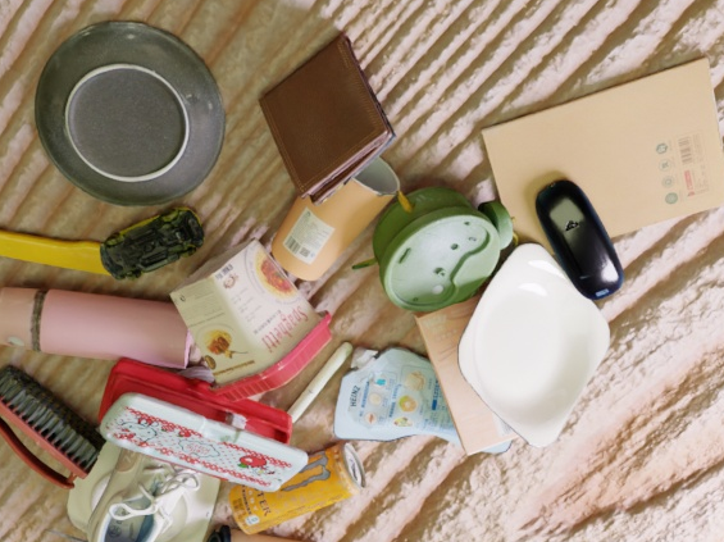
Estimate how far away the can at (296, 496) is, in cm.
129.4
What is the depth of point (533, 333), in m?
1.138
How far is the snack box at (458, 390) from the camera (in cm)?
119.2
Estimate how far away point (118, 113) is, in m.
1.073
